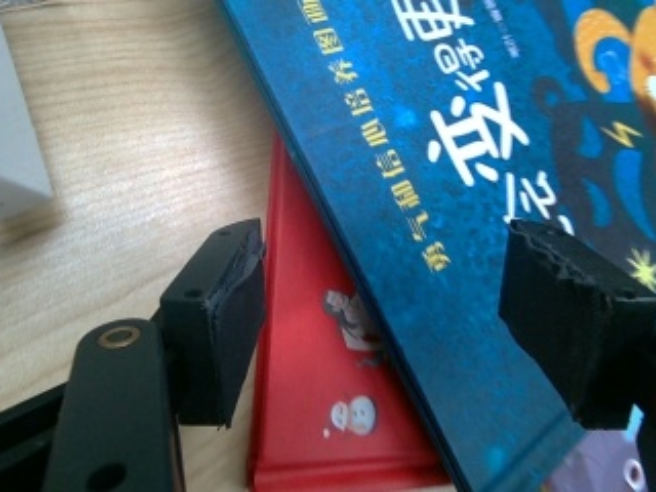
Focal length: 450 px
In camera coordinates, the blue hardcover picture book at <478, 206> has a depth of 130 mm.
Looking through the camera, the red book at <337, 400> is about 119 mm away.
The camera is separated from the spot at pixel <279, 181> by 127 mm.
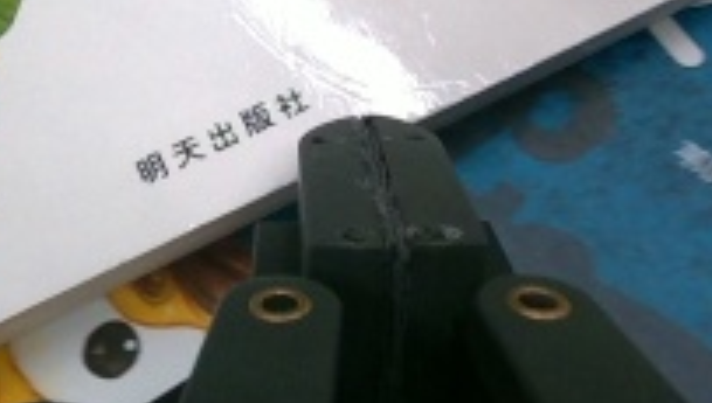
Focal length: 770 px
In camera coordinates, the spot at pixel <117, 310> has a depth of 112 mm.
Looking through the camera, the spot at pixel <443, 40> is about 96 mm away.
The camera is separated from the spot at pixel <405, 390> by 76 mm.
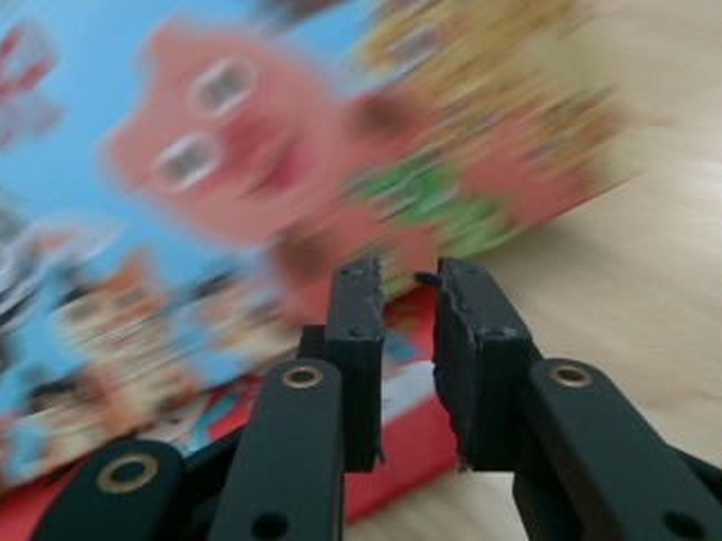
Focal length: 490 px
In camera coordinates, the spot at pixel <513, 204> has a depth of 142 mm.
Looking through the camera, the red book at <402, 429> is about 125 mm away.
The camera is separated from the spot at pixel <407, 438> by 124 mm.
